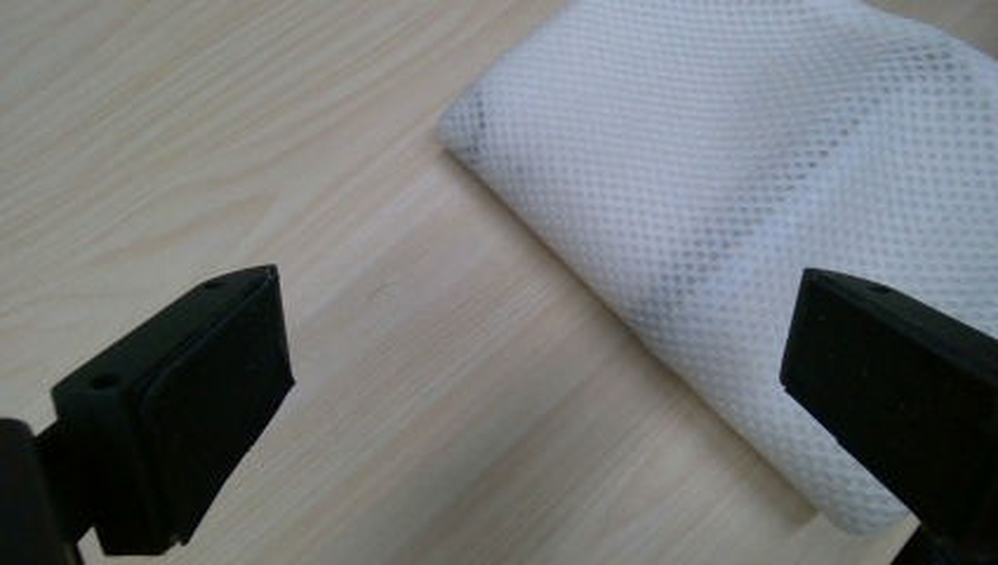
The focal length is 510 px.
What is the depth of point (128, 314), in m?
0.185
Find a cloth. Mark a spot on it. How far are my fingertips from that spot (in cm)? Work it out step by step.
Where the fingertips would meet: pixel (544, 291), depth ~ 11.2 cm
Cloth: pixel (754, 177), depth ~ 17.4 cm
Forward = object depth - fingertip depth = 17.4 - 11.2 = 6.2 cm
Right of the fingertips ~ 7.8 cm
Down from the fingertips ~ -3.8 cm
Total distance = sqrt(forward**2 + right**2 + down**2) = sqrt(6.2**2 + 7.8**2 + (-3.8)**2) = 10.7 cm
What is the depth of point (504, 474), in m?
0.170
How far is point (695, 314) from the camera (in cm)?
16.5
